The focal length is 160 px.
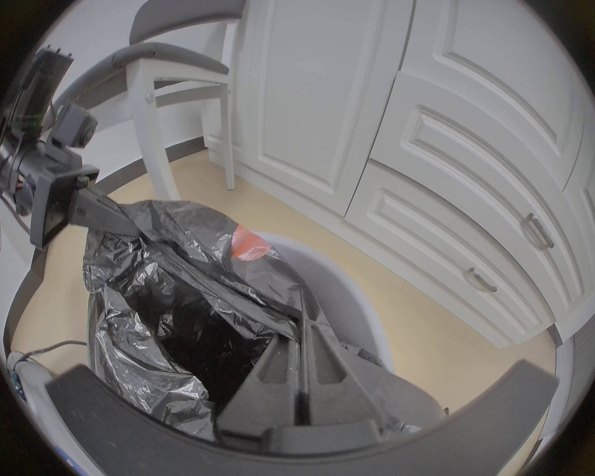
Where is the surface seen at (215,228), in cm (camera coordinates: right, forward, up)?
(-5.8, 10.7, 0.7)

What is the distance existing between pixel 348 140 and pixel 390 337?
465 millimetres

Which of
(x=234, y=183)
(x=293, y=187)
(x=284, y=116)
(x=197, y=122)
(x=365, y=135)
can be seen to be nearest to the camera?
(x=365, y=135)

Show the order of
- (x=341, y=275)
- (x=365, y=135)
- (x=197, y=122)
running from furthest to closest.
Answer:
(x=197, y=122) → (x=365, y=135) → (x=341, y=275)

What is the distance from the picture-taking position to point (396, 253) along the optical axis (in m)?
0.40

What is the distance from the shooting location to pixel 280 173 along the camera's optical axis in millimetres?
497

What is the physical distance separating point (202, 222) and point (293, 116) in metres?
0.40

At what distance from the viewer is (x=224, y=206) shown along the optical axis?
0.54m

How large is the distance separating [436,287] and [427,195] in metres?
0.28

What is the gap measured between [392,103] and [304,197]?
351 mm

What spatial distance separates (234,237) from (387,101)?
35.0 cm

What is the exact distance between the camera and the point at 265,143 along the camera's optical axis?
0.47 meters

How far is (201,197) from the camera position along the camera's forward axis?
1.840ft

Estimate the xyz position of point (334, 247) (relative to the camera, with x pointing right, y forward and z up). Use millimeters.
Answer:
(113, 479, -28)

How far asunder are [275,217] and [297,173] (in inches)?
6.37

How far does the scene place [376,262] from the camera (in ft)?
1.50

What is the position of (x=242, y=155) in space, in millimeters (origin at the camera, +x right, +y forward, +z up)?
(-215, 568, 326)

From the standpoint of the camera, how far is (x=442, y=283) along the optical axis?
33.8 centimetres

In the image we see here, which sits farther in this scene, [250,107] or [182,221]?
[250,107]

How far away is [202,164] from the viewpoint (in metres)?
0.75

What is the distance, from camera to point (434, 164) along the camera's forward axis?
225 millimetres

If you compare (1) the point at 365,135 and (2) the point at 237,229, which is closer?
(2) the point at 237,229

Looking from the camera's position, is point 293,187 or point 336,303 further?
point 293,187
